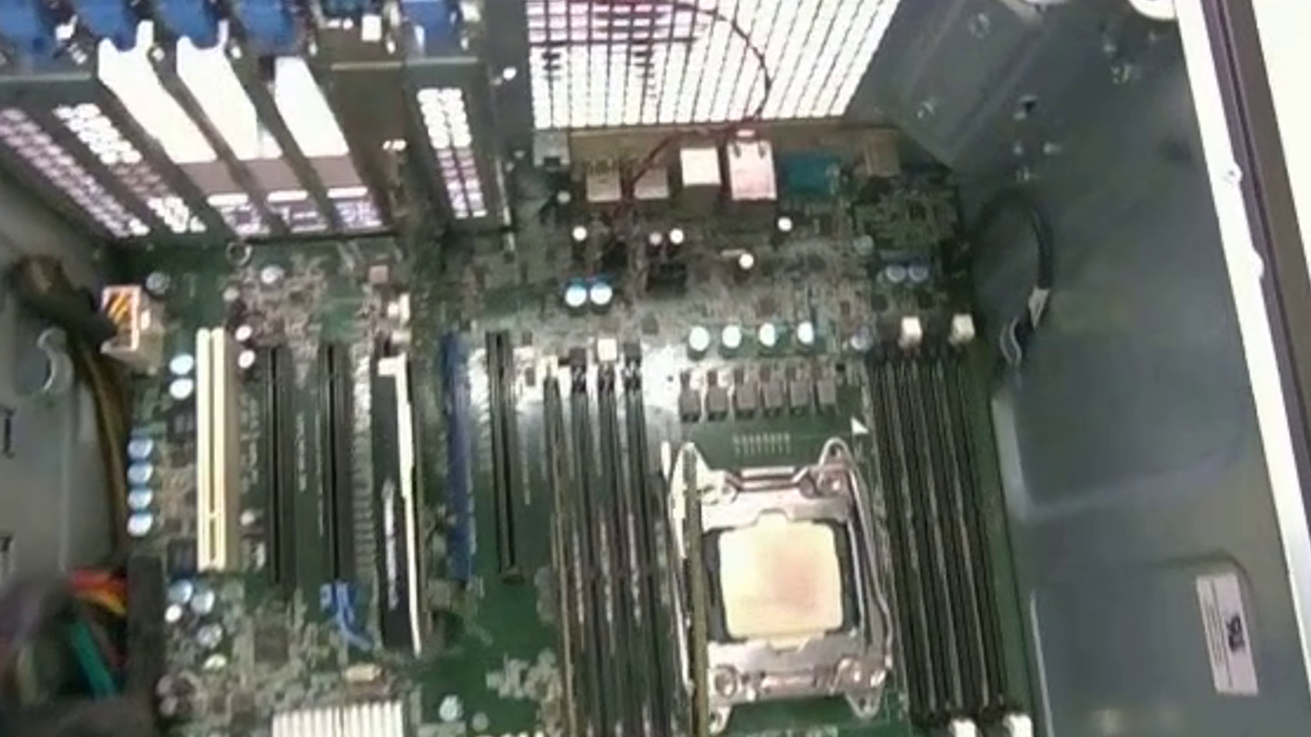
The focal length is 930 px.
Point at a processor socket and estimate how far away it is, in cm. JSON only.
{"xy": [799, 620], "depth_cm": 33.6}
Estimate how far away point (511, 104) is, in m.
0.31
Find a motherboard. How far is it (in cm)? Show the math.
Location: (542, 514)
Edges: (166, 613), (1002, 503)
Apparent size = √((1002 - 166)² + (613 - 503)²) = 843 px
Physical size ≈ 30.6 cm
Distance from the camera = focal length · physical size / apparent size = 930 · 30.6 / 843 = 33.8 cm
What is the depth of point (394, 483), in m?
0.27
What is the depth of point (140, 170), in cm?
29.5
